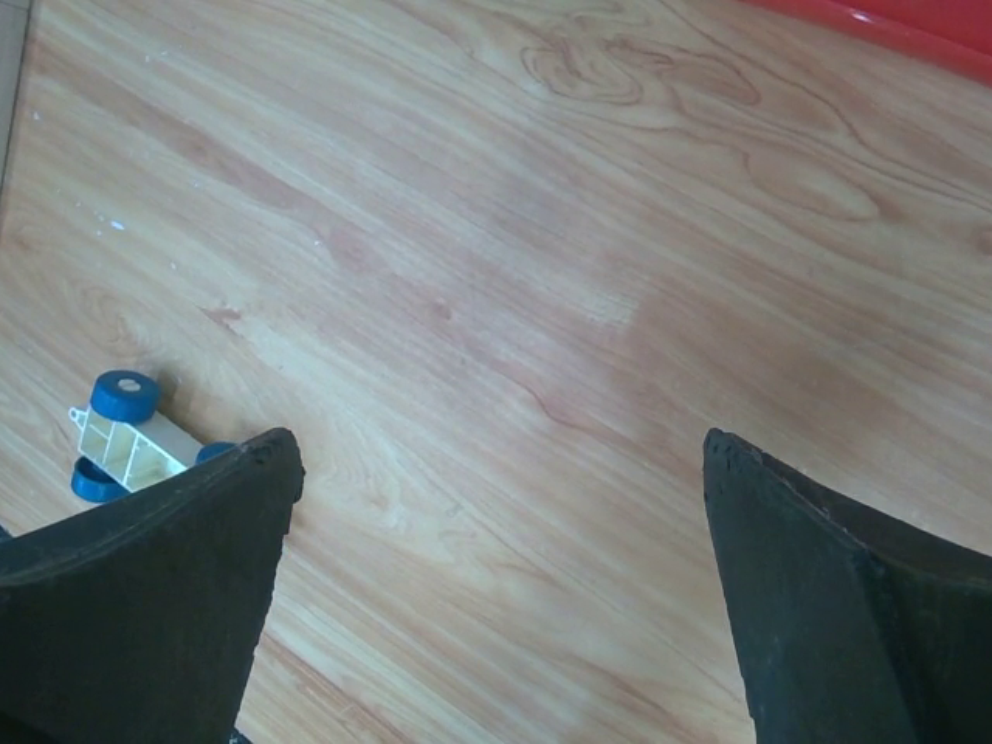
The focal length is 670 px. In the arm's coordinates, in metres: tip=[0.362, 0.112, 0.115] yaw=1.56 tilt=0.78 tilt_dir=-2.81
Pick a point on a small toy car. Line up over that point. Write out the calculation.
Small toy car: at (137, 450)
Going straight down, the gripper lands at: (597, 376)
Gap right in the image ~ -0.213 m
Gap up in the image ~ -0.041 m
Image right, in the arm's axes = (cos(yaw), sin(yaw)) = (cos(1.56), sin(1.56)) = (0.011, 1.000)
Image up, in the arm's axes = (-sin(yaw), cos(yaw)) = (-1.000, 0.011)
Move = gap right * image right + gap up * image up = -0.213 * (0.011, 1.000) + (-0.041) * (-1.000, 0.011) = (0.039, -0.213) m
Target = tip + move = (0.362, 0.112) + (0.039, -0.213) = (0.401, -0.101) m
Length of the move = sqrt(0.039**2 + (-0.213)**2) = 0.217 m
Lined up before moving (within 0.02 m)? 0.217 >= 0.02, so no
